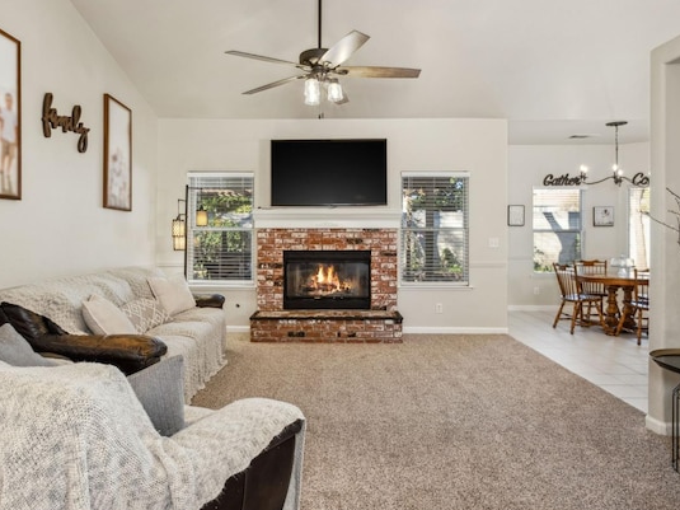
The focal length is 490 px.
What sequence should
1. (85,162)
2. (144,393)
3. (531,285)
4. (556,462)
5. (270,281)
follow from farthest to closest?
(531,285) → (270,281) → (85,162) → (556,462) → (144,393)

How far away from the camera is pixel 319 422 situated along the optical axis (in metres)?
3.17

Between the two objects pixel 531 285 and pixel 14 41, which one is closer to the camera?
pixel 14 41

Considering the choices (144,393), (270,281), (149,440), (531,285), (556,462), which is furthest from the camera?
(531,285)

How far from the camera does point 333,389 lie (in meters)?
3.89

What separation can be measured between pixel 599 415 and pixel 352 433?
5.68 feet

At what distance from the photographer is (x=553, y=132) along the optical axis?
7.12m

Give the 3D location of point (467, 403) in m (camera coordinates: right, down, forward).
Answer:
(0.93, 1.09, 3.61)

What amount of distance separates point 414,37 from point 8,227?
12.5 ft

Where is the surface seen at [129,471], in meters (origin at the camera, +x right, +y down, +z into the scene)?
(-0.46, 0.47, 1.05)

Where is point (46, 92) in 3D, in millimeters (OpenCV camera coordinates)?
(-2238, -1240, 3603)

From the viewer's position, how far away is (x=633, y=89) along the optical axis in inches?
217

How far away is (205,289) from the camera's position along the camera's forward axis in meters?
6.20

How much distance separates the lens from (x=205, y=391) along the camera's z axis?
3786 mm

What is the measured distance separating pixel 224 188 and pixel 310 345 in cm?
233

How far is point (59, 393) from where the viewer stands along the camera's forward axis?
40.6 inches

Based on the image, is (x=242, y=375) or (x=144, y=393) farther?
(x=242, y=375)

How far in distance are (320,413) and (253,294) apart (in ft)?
9.95

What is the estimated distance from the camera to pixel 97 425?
40.0 inches

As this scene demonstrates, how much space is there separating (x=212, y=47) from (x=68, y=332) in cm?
313

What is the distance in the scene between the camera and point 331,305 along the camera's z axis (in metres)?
6.09

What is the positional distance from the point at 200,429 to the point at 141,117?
5.00 meters

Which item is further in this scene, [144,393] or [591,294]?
[591,294]
